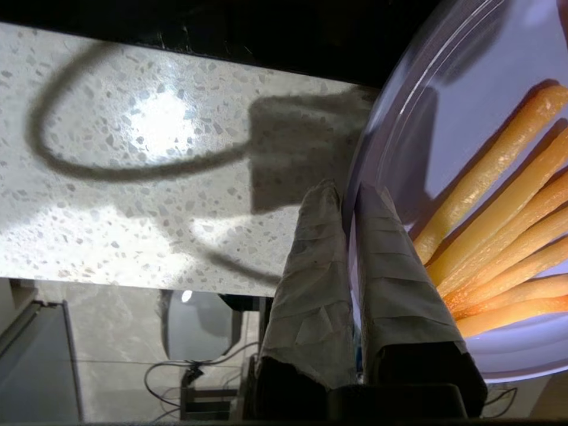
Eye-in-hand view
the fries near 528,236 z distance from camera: 160mm
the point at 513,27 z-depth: 125mm
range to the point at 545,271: 175mm
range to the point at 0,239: 160mm
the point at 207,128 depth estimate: 145mm
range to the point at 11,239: 160mm
